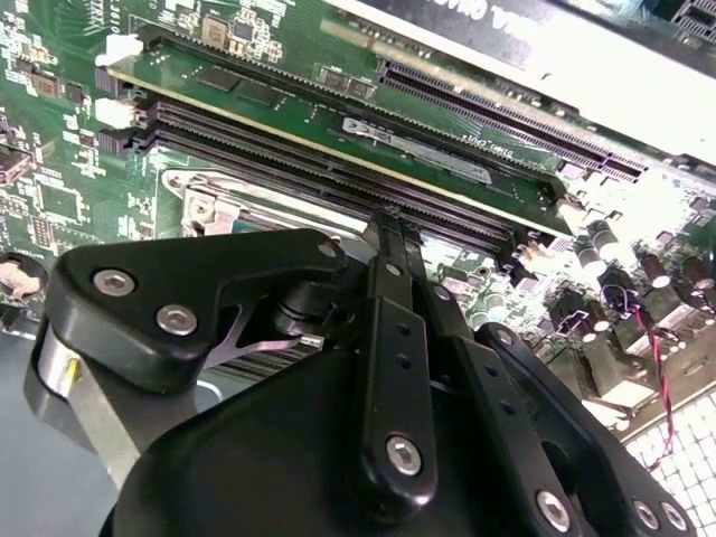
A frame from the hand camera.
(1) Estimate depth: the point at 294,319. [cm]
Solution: Estimated at 11 cm.
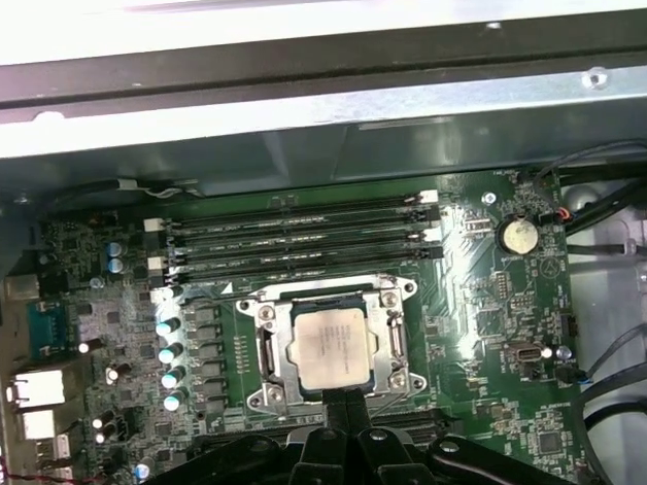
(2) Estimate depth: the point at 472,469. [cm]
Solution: Estimated at 10 cm.
